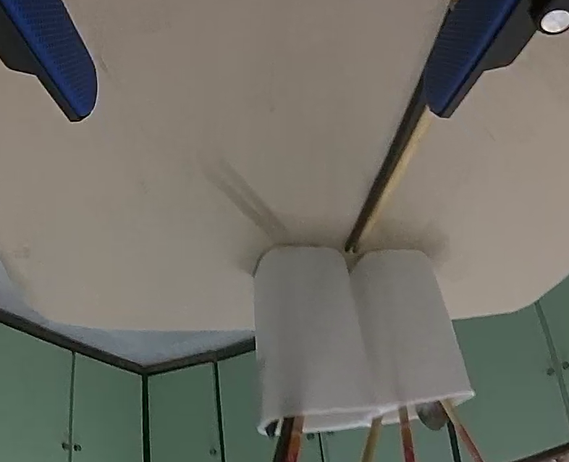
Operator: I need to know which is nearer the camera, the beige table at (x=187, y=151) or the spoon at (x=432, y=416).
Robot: the beige table
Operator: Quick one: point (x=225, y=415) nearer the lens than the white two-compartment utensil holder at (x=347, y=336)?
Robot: no
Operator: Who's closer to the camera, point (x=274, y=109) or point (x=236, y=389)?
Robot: point (x=274, y=109)
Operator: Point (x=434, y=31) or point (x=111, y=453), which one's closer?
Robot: point (x=434, y=31)
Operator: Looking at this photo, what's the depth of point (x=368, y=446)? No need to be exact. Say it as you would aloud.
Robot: twenty-eight centimetres
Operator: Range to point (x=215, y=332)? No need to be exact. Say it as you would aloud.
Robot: one hundred eighty-one centimetres
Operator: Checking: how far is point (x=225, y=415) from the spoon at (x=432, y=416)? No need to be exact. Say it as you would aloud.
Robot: one hundred sixty-six centimetres
